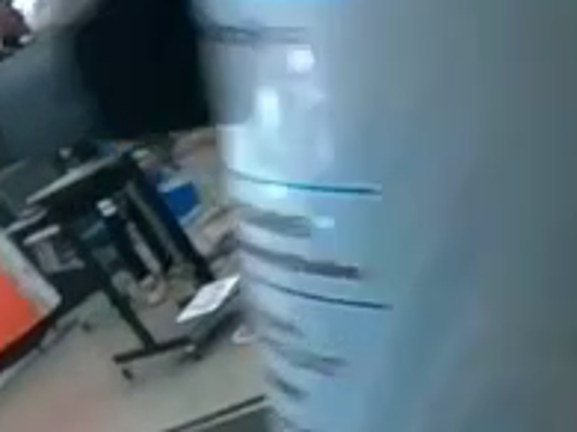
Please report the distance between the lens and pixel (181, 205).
~5.186 m
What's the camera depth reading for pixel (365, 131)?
~0.083 m
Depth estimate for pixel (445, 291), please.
~0.083 m
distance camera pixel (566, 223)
~0.079 m
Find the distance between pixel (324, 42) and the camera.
~0.083 m
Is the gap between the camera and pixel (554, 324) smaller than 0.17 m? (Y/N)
Y
